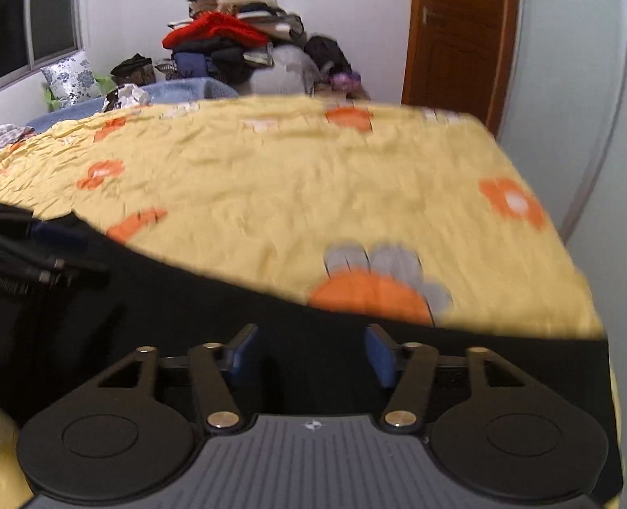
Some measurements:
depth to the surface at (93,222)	0.29 m
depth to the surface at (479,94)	1.88 m
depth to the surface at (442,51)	1.75 m
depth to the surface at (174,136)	0.48 m
